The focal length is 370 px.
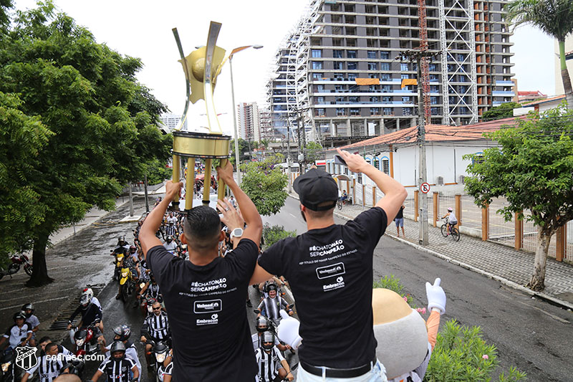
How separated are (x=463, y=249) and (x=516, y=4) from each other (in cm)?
1717

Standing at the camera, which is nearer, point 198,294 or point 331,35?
point 198,294

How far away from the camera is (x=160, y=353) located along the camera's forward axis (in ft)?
18.9

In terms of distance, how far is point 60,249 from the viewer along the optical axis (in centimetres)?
1933

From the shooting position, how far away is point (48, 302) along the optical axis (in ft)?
36.8

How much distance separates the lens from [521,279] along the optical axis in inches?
432

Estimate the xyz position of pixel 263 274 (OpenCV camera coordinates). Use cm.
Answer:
(-14, 49, 215)

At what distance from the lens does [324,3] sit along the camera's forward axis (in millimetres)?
58500

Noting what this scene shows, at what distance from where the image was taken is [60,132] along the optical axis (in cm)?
808

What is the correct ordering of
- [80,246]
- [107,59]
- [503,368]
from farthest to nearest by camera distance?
[80,246] → [107,59] → [503,368]

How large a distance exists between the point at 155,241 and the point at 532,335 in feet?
27.8

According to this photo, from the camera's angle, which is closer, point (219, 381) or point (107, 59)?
point (219, 381)

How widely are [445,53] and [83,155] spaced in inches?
2607

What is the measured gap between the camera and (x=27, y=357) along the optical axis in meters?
5.90

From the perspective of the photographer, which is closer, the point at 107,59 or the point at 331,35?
the point at 107,59

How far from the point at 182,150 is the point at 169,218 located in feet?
54.2

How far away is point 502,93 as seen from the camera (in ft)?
219

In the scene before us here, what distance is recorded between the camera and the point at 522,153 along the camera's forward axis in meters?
9.02

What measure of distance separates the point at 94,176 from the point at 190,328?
839 cm

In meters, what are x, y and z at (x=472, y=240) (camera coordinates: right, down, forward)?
(8.21, 2.18, 16.20)

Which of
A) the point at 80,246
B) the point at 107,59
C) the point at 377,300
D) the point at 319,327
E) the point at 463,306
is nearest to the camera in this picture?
the point at 319,327

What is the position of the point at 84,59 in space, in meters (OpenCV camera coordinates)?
(-5.51, -3.59, 10.03)

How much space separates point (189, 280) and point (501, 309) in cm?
957
